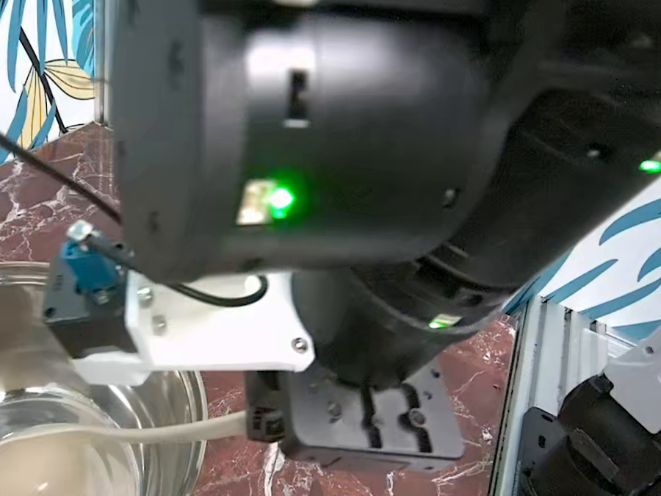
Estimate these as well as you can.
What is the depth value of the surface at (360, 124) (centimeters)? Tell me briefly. The depth of the surface at (360, 124) is 7.9 cm.
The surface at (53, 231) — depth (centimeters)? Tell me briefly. The surface at (53, 231) lies at roughly 56.4 cm from the camera.
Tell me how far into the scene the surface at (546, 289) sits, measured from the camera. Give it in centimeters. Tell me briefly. The surface at (546, 289) has a depth from the camera of 77.8 cm.
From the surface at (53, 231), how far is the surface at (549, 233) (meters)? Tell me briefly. Straight-line distance, the surface at (53, 231) to the surface at (549, 233): 0.584 m.
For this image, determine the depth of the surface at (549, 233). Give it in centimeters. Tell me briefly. In this image, the depth of the surface at (549, 233) is roughly 13.1 cm.
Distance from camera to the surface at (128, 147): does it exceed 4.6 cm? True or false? True
